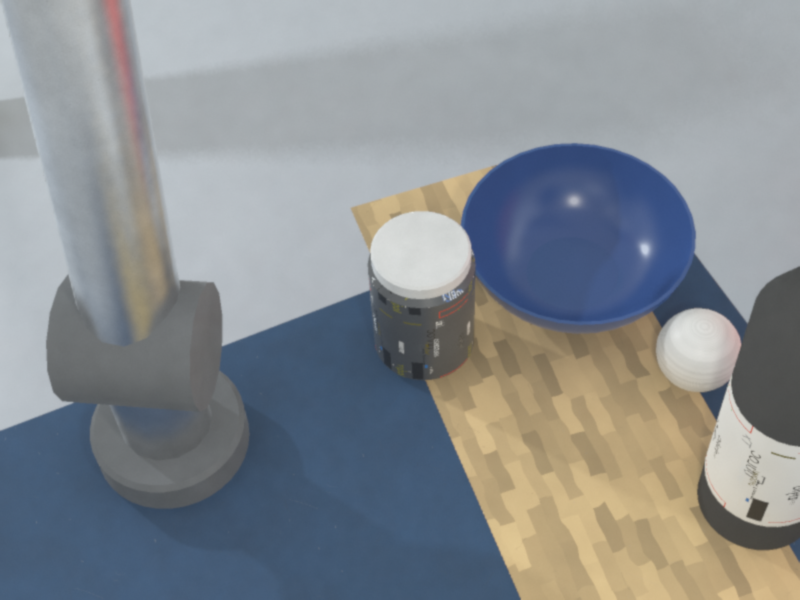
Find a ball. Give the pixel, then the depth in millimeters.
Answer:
(698, 350), 997 millimeters

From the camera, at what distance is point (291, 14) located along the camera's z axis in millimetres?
2332

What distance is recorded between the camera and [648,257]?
3.638ft

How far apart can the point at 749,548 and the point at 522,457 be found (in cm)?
18.4

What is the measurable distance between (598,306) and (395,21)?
1.329m

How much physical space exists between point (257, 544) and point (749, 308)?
1.134m

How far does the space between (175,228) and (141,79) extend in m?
1.285

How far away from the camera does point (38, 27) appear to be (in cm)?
71.1

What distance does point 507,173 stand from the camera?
1.122 m

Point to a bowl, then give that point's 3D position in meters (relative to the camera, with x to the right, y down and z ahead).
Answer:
[578,237], at (0.158, -0.055, 1.139)

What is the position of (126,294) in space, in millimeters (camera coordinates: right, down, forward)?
(-180, -4, 844)

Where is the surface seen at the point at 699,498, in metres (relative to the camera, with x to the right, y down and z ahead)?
(0.229, 0.152, 0.982)

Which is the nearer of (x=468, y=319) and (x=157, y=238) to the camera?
(x=157, y=238)

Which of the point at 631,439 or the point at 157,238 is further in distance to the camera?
the point at 631,439

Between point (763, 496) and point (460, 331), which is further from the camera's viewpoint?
point (460, 331)

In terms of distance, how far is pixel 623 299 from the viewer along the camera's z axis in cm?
109.5

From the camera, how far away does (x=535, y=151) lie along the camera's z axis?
112.3 centimetres

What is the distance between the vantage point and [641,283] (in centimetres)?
109.7

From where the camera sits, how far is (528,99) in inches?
85.90
